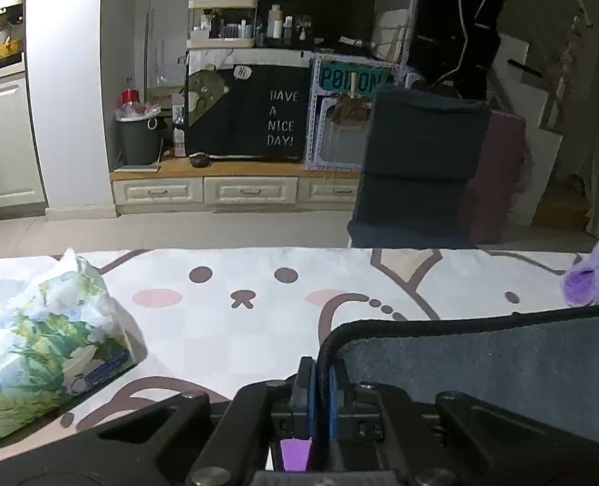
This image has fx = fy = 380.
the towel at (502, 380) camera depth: 17.3cm
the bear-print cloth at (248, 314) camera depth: 33.5cm
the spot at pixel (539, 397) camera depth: 16.9cm
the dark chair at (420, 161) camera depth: 103.0cm
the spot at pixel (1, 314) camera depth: 20.2cm
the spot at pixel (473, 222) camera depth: 189.2cm
